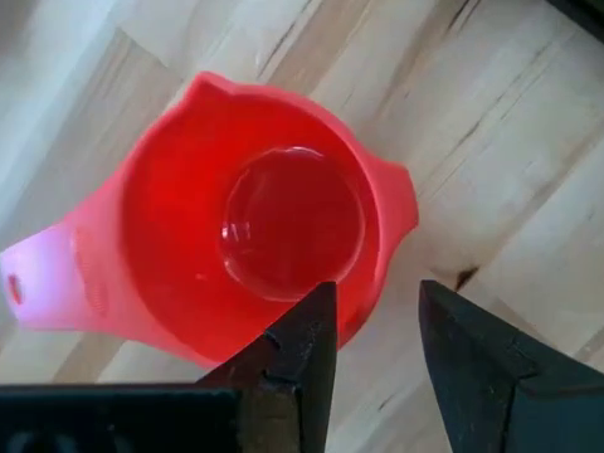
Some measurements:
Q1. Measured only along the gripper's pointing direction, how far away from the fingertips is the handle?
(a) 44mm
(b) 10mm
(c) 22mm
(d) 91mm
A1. (c) 22mm

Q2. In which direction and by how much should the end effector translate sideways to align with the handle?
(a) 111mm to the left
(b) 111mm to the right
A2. (a) 111mm to the left

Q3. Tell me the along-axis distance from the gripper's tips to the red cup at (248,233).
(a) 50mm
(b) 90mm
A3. (a) 50mm

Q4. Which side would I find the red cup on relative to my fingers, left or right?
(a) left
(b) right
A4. (a) left

